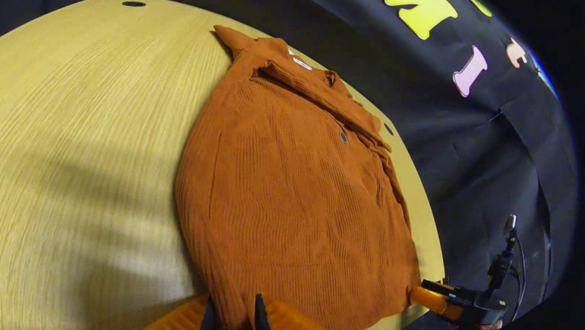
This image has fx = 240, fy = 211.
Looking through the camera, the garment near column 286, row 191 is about 8.4 in away.
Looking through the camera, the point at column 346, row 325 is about 6.8 in away.
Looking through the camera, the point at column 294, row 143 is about 10.3 in away.
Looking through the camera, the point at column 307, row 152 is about 10.5 in away.
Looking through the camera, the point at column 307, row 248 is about 7.5 in away.
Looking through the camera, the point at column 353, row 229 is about 10.0 in away.
